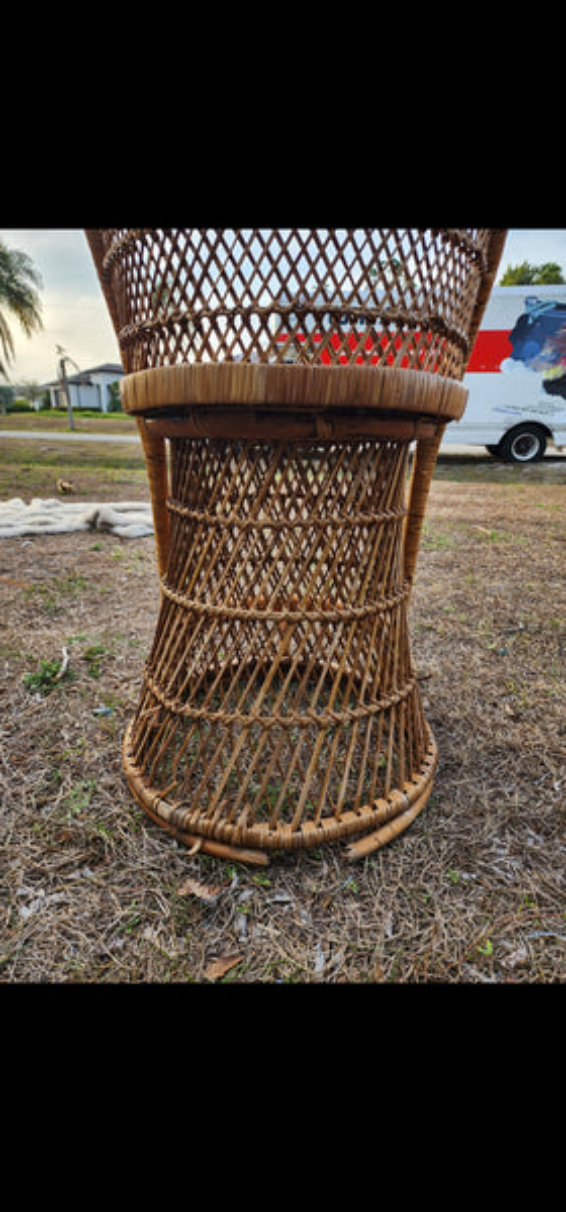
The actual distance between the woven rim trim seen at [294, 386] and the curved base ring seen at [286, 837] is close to 22 in.
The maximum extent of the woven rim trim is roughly 15 in.
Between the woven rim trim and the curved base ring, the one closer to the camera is the woven rim trim.
